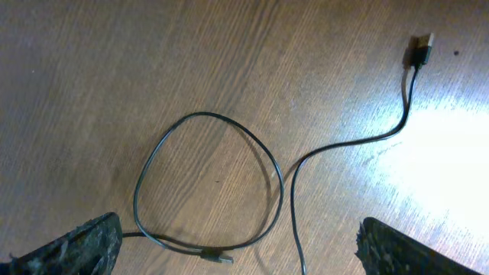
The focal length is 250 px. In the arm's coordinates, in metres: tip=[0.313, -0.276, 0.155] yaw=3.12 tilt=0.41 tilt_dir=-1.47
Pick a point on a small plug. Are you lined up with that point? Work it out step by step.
Small plug: pixel (422, 50)
Where the gripper would land: (251, 167)
Gap right in the image ≈ 0.164 m
Gap up in the image ≈ 0.115 m
Image right, in the arm's axes = (cos(yaw), sin(yaw)) = (cos(3.12), sin(3.12)) = (-1.000, 0.022)
Image up, in the arm's axes = (-sin(yaw), cos(yaw)) = (-0.022, -1.000)
Move = gap right * image right + gap up * image up = 0.164 * (-1.000, 0.022) + 0.115 * (-0.022, -1.000) = (-0.167, -0.111) m
Target = tip + move = (0.313, -0.276) + (-0.167, -0.111) = (0.146, -0.387) m
Distance to move = sqrt((-0.167)^2 + (-0.111)^2) = 0.201 m
Lined up (within 0.02 m)? 0.201 >= 0.02, so no
